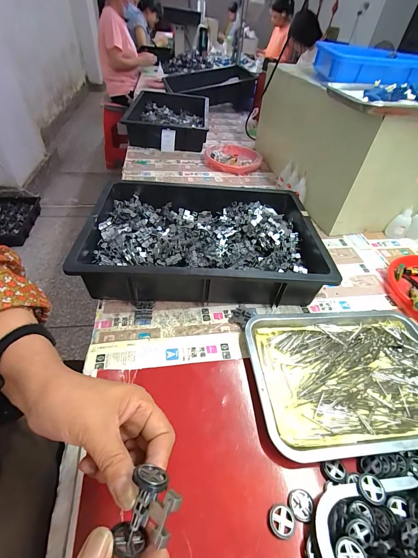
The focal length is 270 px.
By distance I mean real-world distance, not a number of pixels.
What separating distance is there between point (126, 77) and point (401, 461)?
9.339 ft

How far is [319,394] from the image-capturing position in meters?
0.39

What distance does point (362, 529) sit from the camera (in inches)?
10.86

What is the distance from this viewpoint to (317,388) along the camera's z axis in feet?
1.30

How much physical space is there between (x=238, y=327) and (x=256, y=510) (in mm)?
239

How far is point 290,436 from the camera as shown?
35.0 cm

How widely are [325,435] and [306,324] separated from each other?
17.3 cm

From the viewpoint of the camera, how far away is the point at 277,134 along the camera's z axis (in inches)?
43.50

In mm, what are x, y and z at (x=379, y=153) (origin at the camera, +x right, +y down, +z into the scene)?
(401, -295, 620)

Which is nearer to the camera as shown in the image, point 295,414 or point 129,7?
point 295,414

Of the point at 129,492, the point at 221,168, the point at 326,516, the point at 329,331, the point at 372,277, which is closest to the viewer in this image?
the point at 129,492

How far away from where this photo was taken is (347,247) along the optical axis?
2.206 ft

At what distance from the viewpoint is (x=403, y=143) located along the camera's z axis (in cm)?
58.1

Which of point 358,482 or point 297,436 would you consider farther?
point 297,436

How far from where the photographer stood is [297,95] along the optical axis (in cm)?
86.8

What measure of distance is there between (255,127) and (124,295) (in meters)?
1.20

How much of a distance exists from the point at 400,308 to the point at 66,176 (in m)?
2.67

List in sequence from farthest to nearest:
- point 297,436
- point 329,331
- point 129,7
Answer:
point 129,7 → point 329,331 → point 297,436

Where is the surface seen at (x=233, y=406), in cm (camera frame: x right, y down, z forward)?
(3.4, 17.5, 37.2)

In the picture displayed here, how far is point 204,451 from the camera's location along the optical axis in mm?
333

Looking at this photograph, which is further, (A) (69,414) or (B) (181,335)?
(B) (181,335)

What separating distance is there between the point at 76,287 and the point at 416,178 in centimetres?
146.7

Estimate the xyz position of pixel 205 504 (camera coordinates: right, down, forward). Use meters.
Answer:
(-0.003, 0.245, 0.297)
